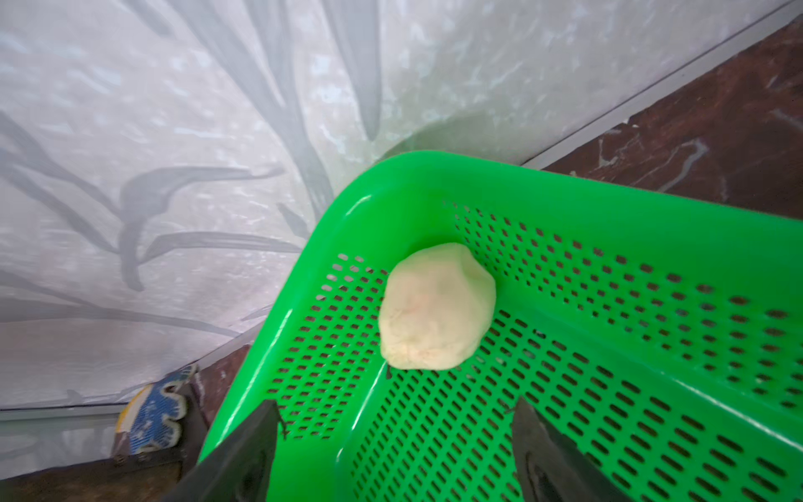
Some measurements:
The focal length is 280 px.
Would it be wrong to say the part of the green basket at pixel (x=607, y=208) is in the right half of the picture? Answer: No
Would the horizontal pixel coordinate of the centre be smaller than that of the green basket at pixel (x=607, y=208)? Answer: Yes
